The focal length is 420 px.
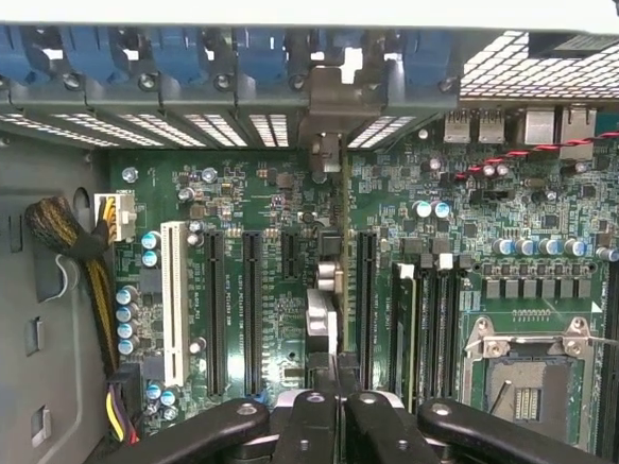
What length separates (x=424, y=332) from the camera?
232 millimetres

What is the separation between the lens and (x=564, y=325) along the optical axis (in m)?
0.24

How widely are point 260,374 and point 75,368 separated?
92mm

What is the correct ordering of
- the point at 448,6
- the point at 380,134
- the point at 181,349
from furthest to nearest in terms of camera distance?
the point at 181,349, the point at 380,134, the point at 448,6

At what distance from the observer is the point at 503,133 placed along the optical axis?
0.693 ft

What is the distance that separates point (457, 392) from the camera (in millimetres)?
236

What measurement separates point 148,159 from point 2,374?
0.12m

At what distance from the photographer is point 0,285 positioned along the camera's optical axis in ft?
0.49

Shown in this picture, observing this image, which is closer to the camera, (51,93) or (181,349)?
(51,93)

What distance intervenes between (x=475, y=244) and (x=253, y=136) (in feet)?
0.45

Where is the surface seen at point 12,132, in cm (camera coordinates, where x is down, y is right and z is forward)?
(-3.5, -10.5, 14.6)

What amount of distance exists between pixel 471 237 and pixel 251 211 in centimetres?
12.2

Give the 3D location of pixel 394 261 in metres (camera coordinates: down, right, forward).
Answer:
(0.016, 0.047, 0.230)

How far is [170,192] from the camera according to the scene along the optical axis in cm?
22.4

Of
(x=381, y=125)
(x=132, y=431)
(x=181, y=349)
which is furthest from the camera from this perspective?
(x=181, y=349)

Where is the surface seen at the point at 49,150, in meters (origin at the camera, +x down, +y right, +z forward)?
(-0.035, -0.111, 0.177)

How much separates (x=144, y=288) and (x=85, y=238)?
0.07 m

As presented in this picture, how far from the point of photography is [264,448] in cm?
9.3

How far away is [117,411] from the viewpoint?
0.20 m

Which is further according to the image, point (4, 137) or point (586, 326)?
point (586, 326)

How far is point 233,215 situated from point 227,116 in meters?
0.10

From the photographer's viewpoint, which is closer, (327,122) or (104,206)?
(327,122)

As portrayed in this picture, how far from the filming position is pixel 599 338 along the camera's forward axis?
22.9cm
